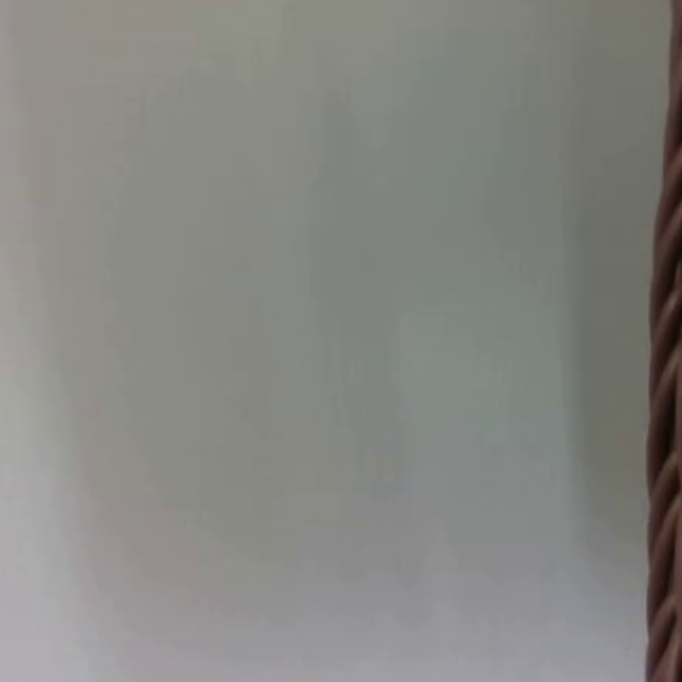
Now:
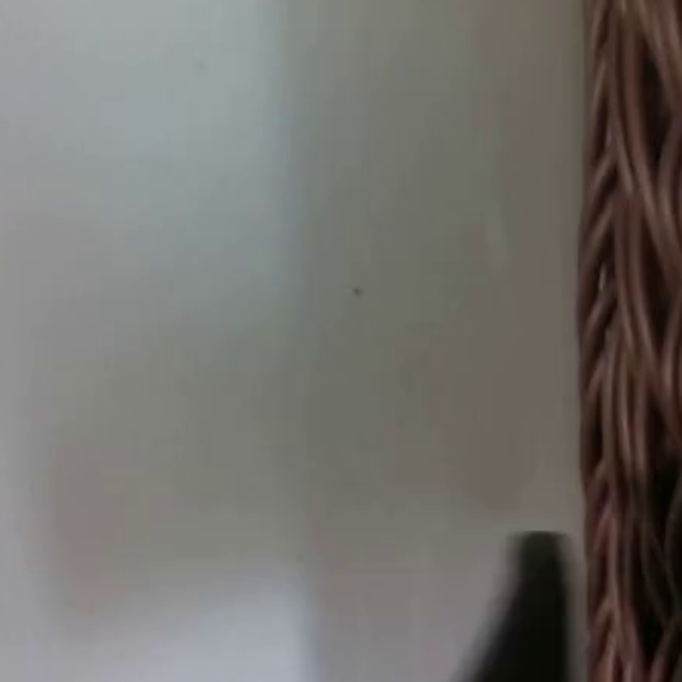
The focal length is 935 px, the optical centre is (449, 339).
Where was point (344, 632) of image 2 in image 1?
[560, 392]
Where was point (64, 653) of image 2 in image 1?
[448, 374]
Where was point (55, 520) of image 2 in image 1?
[449, 316]
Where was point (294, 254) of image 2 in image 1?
[546, 213]
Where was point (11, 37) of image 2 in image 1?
[448, 119]
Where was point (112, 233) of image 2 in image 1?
[477, 199]
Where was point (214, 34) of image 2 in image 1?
[520, 117]
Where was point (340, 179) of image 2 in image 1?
[567, 180]
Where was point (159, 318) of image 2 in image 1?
[492, 236]
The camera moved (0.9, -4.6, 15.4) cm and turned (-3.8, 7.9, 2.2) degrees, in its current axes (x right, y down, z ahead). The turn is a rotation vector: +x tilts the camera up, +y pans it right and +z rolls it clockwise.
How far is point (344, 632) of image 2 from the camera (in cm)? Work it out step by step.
Same point in image 1: (560, 392)
Lens distortion: small
Without the rotation = (560, 392) rotated by (3.8, -7.9, -2.2) degrees = (431, 328)
Parallax in y = 328 − 632 = -304 px
Pixels from centre = 328 − 339 = -11 px
Depth = (focal length × move down − pixels from centre × move ahead) ÷ parallax = (935 × (-4.6) − (-11) × 15.4) ÷ (-304) = (-4301 − (-169.4)) ÷ (-304) = -4131.6 ÷ (-304) = 13.6 cm
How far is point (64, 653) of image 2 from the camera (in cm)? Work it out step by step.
Same point in image 1: (448, 374)
Lens distortion: small
Without the rotation = (448, 374) rotated by (3.8, -7.9, -2.2) degrees = (318, 314)
Parallax in y = 314 − 653 = -339 px
Pixels from centre = 314 − 339 = -25 px
Depth = (focal length × move down − pixels from centre × move ahead) ÷ parallax = (935 × (-4.6) − (-25) × 15.4) ÷ (-339) = (-4301 − (-385)) ÷ (-339) = -3916 ÷ (-339) = 11.6 cm
